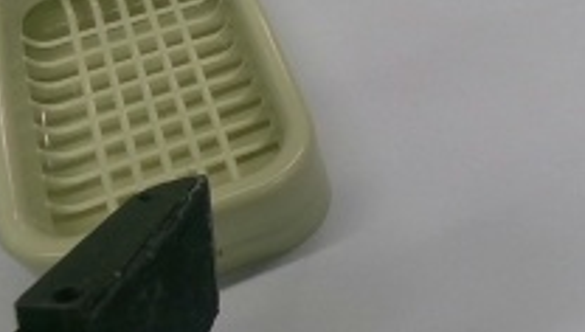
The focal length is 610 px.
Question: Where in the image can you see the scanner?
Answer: no scanner in this image

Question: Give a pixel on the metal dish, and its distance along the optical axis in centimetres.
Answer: not in this picture

